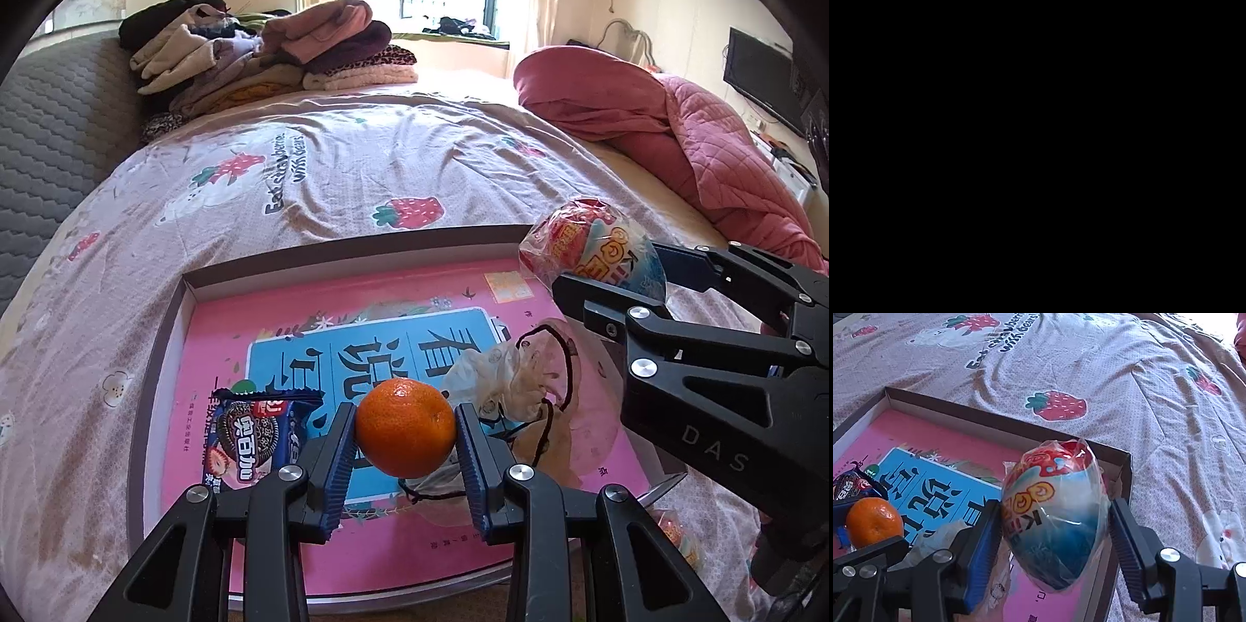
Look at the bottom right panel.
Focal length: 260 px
**Question:** For a 2cm opening, is the wrapped egg-shaped toy at [1056, 515] narrow enough?
**Answer:** nope

